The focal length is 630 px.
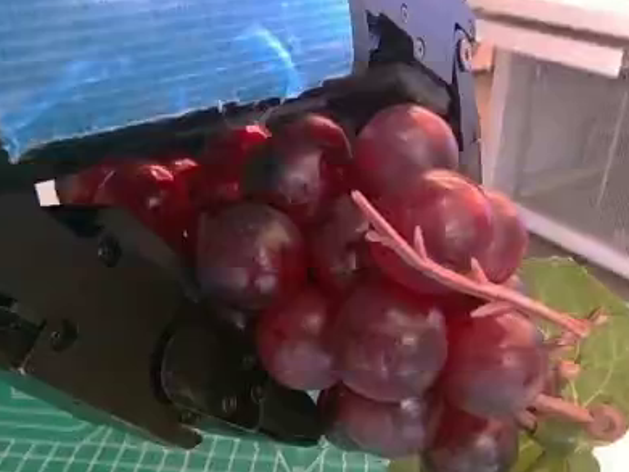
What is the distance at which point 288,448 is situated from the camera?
34.4 centimetres

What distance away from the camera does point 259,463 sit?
33.4 centimetres

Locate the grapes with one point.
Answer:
[380,289]

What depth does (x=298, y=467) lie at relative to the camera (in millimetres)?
331

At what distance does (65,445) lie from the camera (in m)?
0.341

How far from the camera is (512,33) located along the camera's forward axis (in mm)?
1582
